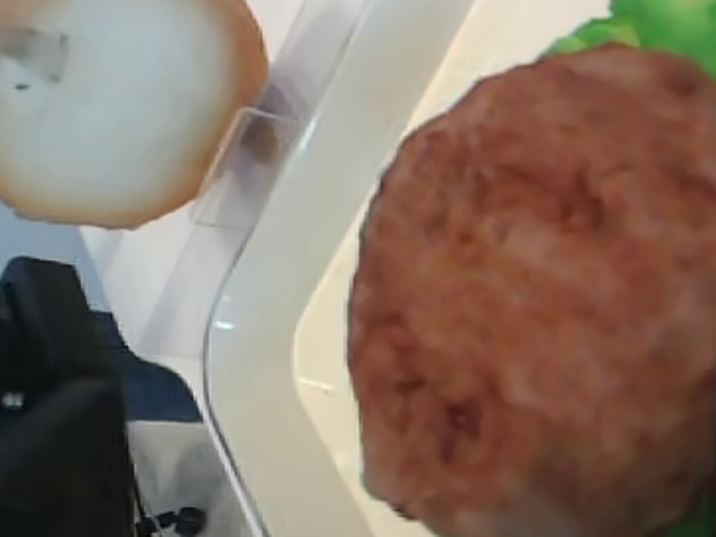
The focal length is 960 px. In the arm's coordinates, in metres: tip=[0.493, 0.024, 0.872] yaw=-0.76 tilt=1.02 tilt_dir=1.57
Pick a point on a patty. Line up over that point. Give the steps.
Patty: pixel (567, 297)
Where the gripper would land: (527, 449)
Offset right in the image ≈ 0.008 m
Offset up in the image ≈ 0.020 m
Image right, in the arm's axes = (cos(yaw), sin(yaw)) = (cos(-0.76), sin(-0.76)) = (0.725, -0.689)
Image up, in the arm's axes = (-sin(yaw), cos(yaw)) = (0.689, 0.725)
Move = offset right × image right + offset up × image up = 0.008 × (0.725, -0.689) + 0.020 × (0.689, 0.725) = (0.020, 0.009) m
Goal = tip + move = (0.493, 0.024) + (0.020, 0.009) = (0.513, 0.033) m
Distance to move = √(0.020² + 0.009²) = 0.022 m
Already lined up (within 0.02 m)? 0.022 ≥ 0.02, so no
